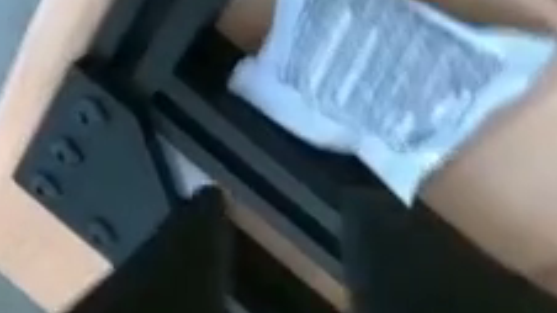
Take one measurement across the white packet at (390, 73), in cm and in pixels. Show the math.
Physical size ≈ 4.8 cm
Edges: (275, 14), (486, 122)
Size in the image = sqrt((486 - 275)^2 + (122 - 14)^2) = 237 px
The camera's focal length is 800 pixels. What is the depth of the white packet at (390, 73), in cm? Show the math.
Distance from the camera = focal length * physical size / size in the image = 800 * 4.8 / 237 = 16.2 cm
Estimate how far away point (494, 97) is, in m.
0.16
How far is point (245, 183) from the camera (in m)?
0.18
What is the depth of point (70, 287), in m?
0.30
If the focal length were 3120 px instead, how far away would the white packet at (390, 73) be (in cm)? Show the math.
Distance from the camera = focal length * physical size / size in the image = 3120 * 4.8 / 237 = 63.2 cm
